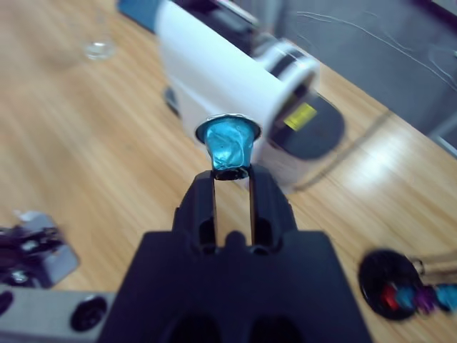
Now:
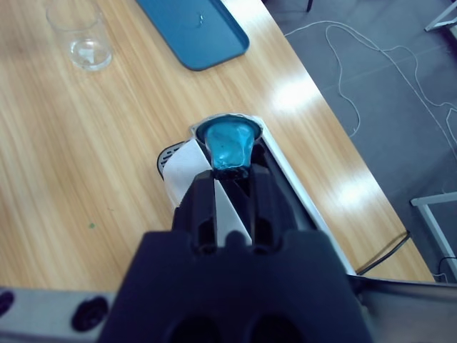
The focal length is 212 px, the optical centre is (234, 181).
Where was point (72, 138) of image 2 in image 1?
[101, 100]
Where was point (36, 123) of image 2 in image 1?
[75, 97]
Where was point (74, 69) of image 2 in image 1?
[92, 62]
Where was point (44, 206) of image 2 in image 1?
[92, 142]
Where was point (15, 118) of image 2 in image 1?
[59, 98]
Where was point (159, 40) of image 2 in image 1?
[145, 31]
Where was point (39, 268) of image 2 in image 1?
[97, 180]
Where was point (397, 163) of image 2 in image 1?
[396, 110]
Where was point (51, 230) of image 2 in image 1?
[101, 156]
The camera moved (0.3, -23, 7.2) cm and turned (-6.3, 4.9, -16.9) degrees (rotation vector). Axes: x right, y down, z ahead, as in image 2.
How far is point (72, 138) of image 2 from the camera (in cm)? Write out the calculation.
Same point in image 1: (101, 100)
Lens distortion: small
Without the rotation = (101, 100) rotated by (6.3, -4.9, 16.9) degrees = (102, 23)
Disparity in y = 23 - 138 = -115 px
Pixels from centre = 23 - 181 = -158 px
Depth = (focal length * move down - pixels from centre * move ahead) / disparity = (212 * (-23) - (-158) * 7.2) / (-115) = (-4876 - (-1137.6)) / (-115) = -3738.4 / (-115) = 32.5 cm
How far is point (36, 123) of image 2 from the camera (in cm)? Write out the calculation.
Same point in image 1: (75, 97)
Lens distortion: small
Without the rotation = (75, 97) rotated by (6.3, -4.9, 16.9) degrees = (73, 9)
Disparity in y = 9 - 123 = -114 px
Pixels from centre = 9 - 181 = -172 px
Depth = (focal length * move down - pixels from centre * move ahead) / disparity = (212 * (-23) - (-172) * 7.2) / (-114) = (-4876 - (-1238.4)) / (-114) = -3637.6 / (-114) = 31.9 cm
